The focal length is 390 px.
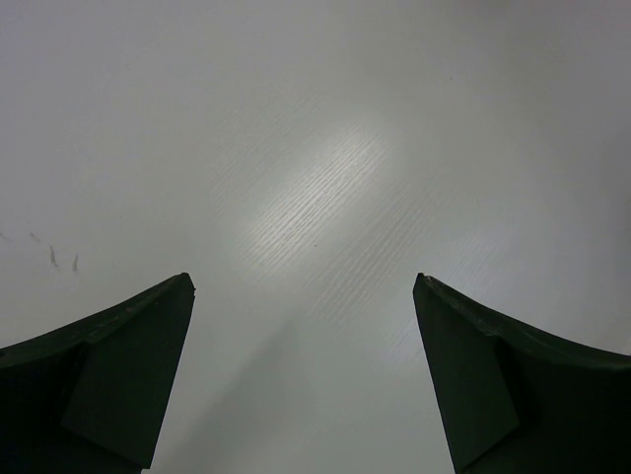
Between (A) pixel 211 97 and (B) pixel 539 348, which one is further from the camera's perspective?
(A) pixel 211 97

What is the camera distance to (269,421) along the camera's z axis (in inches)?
12.57

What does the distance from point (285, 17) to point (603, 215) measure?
40.0cm

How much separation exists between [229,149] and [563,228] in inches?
13.95

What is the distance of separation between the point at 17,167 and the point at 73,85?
0.268 feet

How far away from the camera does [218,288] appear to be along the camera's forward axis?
326 mm

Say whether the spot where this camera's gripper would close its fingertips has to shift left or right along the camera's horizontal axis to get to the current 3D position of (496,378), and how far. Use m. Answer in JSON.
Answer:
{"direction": "right", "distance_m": 0.045}

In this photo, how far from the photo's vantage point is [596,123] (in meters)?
0.440

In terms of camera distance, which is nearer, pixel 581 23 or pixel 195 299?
pixel 195 299

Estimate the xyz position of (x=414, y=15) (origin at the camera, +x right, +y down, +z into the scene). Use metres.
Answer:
(0.101, -0.235, 0.407)

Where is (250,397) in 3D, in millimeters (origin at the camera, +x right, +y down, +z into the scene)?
(-57, 132, 319)

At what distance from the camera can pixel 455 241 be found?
14.95 inches

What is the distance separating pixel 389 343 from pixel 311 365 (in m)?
0.075

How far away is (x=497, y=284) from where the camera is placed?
0.383 m

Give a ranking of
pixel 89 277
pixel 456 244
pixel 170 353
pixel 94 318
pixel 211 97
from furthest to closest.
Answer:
pixel 456 244
pixel 211 97
pixel 89 277
pixel 170 353
pixel 94 318

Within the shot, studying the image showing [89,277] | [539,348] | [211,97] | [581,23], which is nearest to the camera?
[539,348]

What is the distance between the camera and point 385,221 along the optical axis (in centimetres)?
36.6

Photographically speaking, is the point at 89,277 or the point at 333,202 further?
the point at 333,202

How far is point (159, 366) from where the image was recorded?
0.119m

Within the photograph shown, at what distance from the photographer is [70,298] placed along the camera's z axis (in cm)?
30.1

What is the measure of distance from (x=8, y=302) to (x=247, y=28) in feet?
1.013

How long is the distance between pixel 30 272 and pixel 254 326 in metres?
0.180

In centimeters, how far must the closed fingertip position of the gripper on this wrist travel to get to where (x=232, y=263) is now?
19.4

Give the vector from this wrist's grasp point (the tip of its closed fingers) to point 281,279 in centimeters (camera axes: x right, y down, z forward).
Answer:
(-2.6, 1.8, 18.9)

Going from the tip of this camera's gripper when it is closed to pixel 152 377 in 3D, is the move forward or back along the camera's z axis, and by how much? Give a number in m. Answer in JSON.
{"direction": "back", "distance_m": 0.034}

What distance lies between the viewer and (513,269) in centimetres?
38.9

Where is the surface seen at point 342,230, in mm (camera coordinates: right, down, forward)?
(21, -6, 356)
